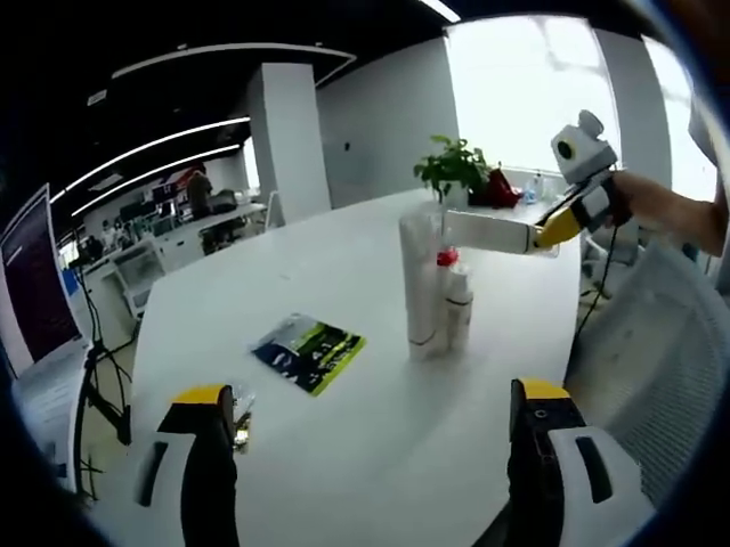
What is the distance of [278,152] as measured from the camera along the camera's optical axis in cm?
248.0

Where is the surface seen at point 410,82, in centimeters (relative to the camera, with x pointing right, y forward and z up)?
(48.0, 219.4, 228.5)

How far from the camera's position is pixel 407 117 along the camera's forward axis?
2454 mm

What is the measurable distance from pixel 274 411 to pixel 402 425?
152 mm

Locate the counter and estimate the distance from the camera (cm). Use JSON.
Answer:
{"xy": [376, 433], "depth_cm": 21.2}

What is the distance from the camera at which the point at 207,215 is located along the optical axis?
2.796 m

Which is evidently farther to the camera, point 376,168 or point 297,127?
point 376,168

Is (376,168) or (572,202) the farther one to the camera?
(376,168)

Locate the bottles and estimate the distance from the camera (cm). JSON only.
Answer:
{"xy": [456, 300], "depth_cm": 26.6}

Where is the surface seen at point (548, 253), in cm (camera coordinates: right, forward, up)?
(16.5, 18.0, 1.9)

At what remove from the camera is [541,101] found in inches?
55.27

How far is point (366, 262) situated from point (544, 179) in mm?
1459

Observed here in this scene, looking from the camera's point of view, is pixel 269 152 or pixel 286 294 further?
pixel 269 152

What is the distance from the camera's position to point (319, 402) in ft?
0.839

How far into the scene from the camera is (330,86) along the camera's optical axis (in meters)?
2.928

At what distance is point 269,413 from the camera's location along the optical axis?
241 millimetres

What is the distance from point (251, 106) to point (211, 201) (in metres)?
1.467

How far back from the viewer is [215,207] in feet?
8.564

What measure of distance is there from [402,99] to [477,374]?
309.7 cm
